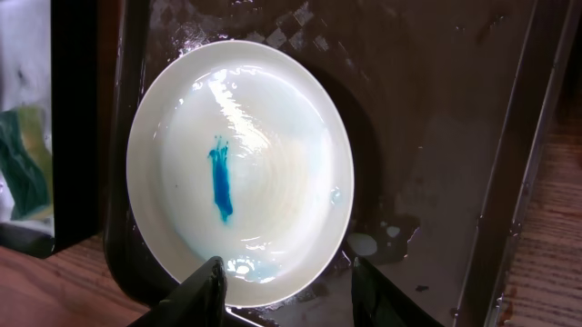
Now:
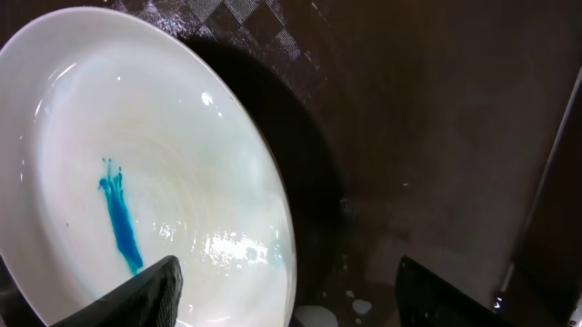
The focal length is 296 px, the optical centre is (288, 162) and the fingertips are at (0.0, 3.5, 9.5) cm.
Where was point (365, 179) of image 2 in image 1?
[395, 145]
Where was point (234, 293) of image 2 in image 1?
[300, 228]
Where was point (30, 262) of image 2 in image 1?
[147, 212]
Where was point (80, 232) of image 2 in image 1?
[187, 191]
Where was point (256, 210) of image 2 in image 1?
[323, 166]
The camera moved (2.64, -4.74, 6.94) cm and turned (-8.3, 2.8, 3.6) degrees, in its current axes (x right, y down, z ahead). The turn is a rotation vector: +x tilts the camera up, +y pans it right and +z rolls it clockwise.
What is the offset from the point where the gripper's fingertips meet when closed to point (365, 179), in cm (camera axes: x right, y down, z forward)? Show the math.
In image 1: (395, 145)
Lens distortion: small
With the camera's turn undone = (395, 145) rotated by (8.3, -2.8, -3.6) degrees = (378, 96)
Shift in y = 96 - 179 = -83 px
Pixels from centre = 96 - 162 = -66 px
Depth = (focal length * move down - pixels from centre * move ahead) / shift = (296 * (-4.74) - (-66) * 6.94) / (-83) = (-1403.04 - (-458.04)) / (-83) = -945 / (-83) = 11.4 cm
Right of the camera = (x - centre x) * depth / focal length = (365 - 288) * 11.4 / 296 = 3.0 cm
Down from the camera = (y - centre y) * depth / focal length = (179 - 162) * 11.4 / 296 = 0.7 cm
Offset = (right, down, depth) - fingertips = (3.0, 0.7, 11.4) - (0.0, 3.5, 9.5) = (3.0, -2.8, 1.9) cm
Would the fingertips close on that exact spot? no
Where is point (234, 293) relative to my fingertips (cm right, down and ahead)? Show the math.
In image 1: (300, 228)
Lens distortion: small
With the camera's turn undone = (300, 228) rotated by (8.3, -2.8, -3.6) degrees = (288, 184)
Shift in y = 184 - 293 = -109 px
Pixels from centre = 184 - 162 = 22 px
Depth = (focal length * move down - pixels from centre * move ahead) / shift = (296 * (-4.74) - 22 * 6.94) / (-109) = (-1403.04 - 152.68) / (-109) = -1555.72 / (-109) = 14.3 cm
Right of the camera = (x - centre x) * depth / focal length = (234 - 288) * 14.3 / 296 = -2.6 cm
Down from the camera = (y - centre y) * depth / focal length = (293 - 162) * 14.3 / 296 = 6.3 cm
Offset = (right, down, depth) - fingertips = (-2.6, 6.3, 14.3) - (0.0, 3.5, 9.5) = (-2.6, 2.8, 4.8) cm
Would the fingertips close on that exact spot? no
